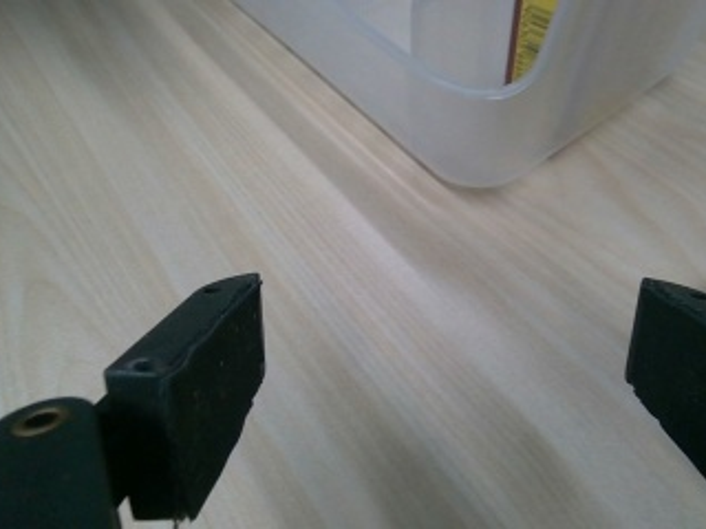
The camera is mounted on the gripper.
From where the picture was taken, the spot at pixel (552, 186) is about 17.0 cm away.
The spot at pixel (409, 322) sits 14.8 cm from the camera.
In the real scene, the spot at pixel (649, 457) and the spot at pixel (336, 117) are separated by 16.4 cm, point to point.
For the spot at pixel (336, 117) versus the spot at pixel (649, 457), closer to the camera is the spot at pixel (649, 457).
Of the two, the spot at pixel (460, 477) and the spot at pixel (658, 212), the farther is the spot at pixel (658, 212).
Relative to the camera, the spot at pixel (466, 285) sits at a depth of 15.3 cm.
